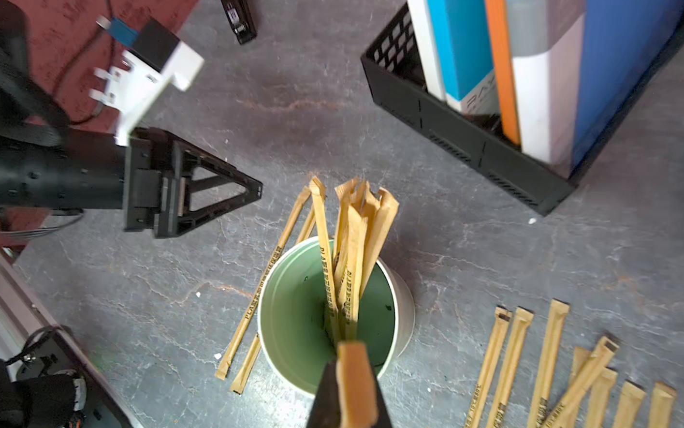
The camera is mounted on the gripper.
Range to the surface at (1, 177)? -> Estimated at 21.5 cm.
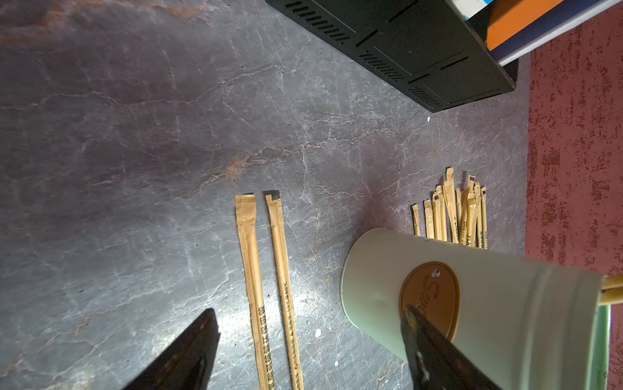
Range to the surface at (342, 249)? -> Estimated at 22.2 cm.
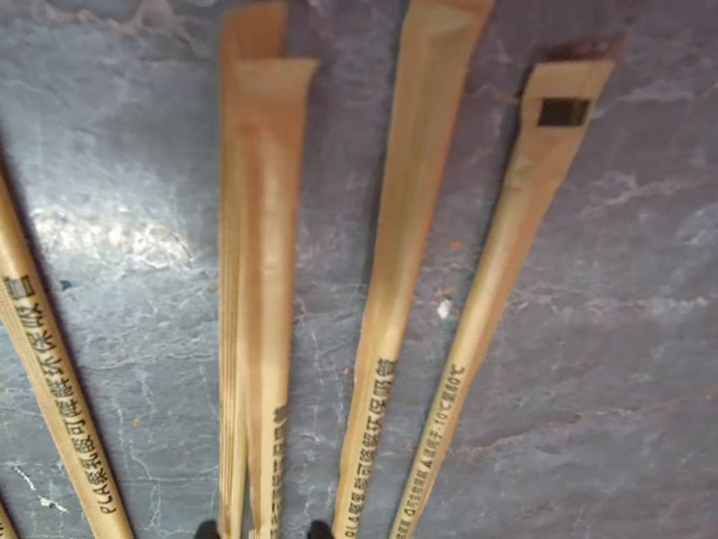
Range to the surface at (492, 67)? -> Estimated at 10.3 cm.
